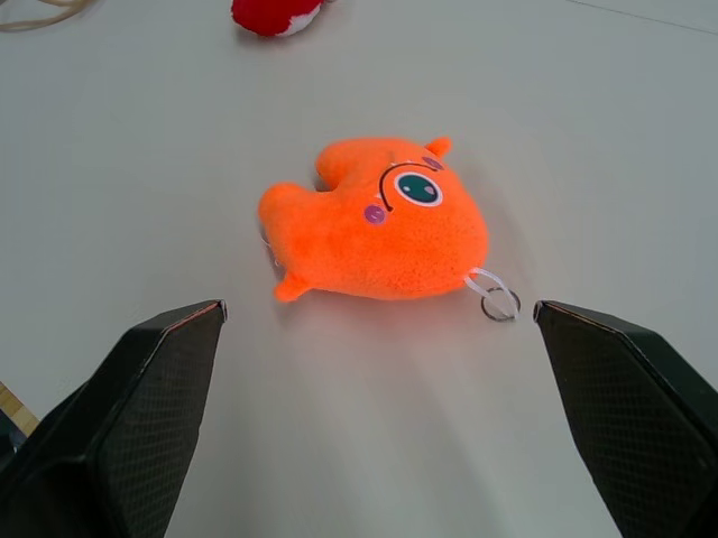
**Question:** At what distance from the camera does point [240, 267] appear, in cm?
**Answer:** Point [240, 267] sits about 23.6 cm away.

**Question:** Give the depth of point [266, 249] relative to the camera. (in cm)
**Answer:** Maybe 23.8 cm.

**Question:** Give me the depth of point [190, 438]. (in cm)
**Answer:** Estimated at 8.3 cm.

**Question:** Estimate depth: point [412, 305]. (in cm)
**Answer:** 22.1 cm from the camera.

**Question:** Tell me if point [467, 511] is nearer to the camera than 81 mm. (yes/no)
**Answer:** no

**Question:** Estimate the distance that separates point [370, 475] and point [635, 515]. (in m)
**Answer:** roughly 0.129 m

